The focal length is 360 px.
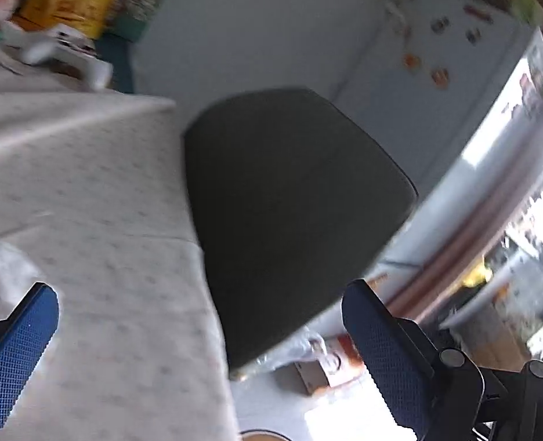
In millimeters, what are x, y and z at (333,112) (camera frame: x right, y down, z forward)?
(126, -204, 666)

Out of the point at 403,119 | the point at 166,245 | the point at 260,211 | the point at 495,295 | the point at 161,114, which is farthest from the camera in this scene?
the point at 495,295

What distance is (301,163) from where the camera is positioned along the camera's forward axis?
64.0 centimetres

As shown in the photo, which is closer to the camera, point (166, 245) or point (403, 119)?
point (166, 245)

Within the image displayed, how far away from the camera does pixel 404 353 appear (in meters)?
0.082

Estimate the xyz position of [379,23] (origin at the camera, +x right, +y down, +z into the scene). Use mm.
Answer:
(417, -674, 1091)

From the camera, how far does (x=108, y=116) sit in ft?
1.382

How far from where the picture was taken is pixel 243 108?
684 mm

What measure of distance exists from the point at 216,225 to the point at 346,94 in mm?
779

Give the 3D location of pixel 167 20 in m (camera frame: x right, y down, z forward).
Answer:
(-0.268, -0.553, 0.844)

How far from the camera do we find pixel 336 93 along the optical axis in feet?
4.046

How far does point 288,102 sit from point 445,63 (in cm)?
59.4

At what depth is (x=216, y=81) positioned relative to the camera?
40.68 inches

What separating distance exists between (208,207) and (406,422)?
640 mm

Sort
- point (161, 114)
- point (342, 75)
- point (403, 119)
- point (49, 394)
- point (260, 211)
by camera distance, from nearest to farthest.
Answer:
point (49, 394)
point (161, 114)
point (260, 211)
point (403, 119)
point (342, 75)

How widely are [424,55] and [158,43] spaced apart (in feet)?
2.656

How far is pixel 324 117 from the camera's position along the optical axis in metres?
0.660

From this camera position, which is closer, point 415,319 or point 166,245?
point 166,245

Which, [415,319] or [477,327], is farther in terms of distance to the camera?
[477,327]

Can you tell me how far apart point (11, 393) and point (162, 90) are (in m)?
1.045

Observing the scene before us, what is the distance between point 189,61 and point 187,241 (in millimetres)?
782

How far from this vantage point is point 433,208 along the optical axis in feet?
3.301

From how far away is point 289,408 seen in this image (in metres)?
1.167
